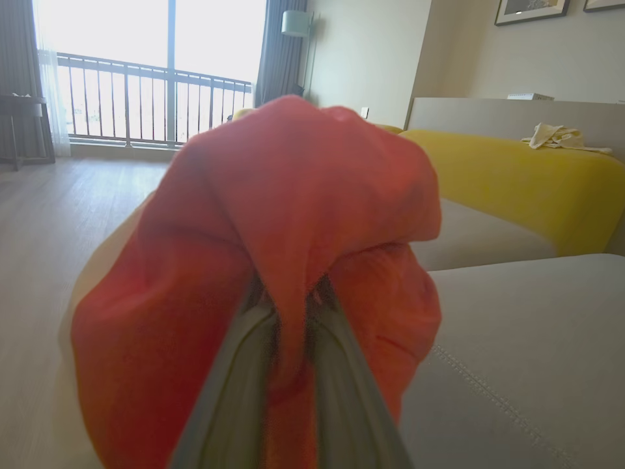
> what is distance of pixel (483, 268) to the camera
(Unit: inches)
Around 29.0in.
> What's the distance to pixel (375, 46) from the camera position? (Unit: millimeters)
Pixel (375, 46) sits about 2532mm away.
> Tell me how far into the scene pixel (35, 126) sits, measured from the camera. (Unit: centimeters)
Approximately 243.2cm.
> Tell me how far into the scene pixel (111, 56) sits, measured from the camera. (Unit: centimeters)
292.5cm, roughly.
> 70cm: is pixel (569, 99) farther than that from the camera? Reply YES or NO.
YES
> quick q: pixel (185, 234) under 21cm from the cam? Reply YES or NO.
YES
